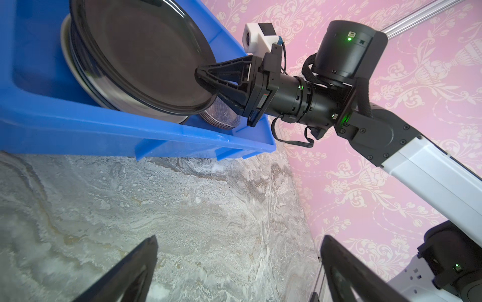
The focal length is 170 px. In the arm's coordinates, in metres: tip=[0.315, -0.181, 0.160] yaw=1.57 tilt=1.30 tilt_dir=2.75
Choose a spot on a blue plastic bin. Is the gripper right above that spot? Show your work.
Blue plastic bin: pixel (52, 120)
Where the gripper would land: (116, 260)
Error right in the picture ≈ -0.093 m
Error up in the picture ≈ 0.047 m
Picture right, in the arm's axes = (cos(yaw), sin(yaw)) = (cos(1.57), sin(1.57)) = (0.001, 1.000)
Picture up, in the arm's axes = (-sin(yaw), cos(yaw)) = (-1.000, 0.001)
Move = error right × picture right + error up × picture up = -0.093 × (0.001, 1.000) + 0.047 × (-1.000, 0.001) = (-0.047, -0.093) m
Goal = tip + move = (0.315, -0.181) + (-0.047, -0.093) = (0.268, -0.274) m
Length of the move = √((-0.047)² + (-0.093)²) = 0.104 m
Lined up (within 0.02 m)? 0.104 ≥ 0.02, so no
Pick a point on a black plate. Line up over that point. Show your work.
Black plate: pixel (146, 43)
Where the gripper would land: (116, 260)
Error right in the picture ≈ -0.076 m, after correcting for the viewing angle (in raw pixels, the point is right of the landing spot)
Error up in the picture ≈ 0.186 m
Picture right, in the arm's axes = (cos(yaw), sin(yaw)) = (cos(1.57), sin(1.57)) = (0.001, 1.000)
Picture up, in the arm's axes = (-sin(yaw), cos(yaw)) = (-1.000, 0.001)
Move = error right × picture right + error up × picture up = -0.076 × (0.001, 1.000) + 0.186 × (-1.000, 0.001) = (-0.186, -0.076) m
Goal = tip + move = (0.315, -0.181) + (-0.186, -0.076) = (0.129, -0.257) m
Length of the move = √((-0.186)² + (-0.076)²) = 0.201 m
Lined up before moving (within 0.02 m)? 0.201 ≥ 0.02, so no
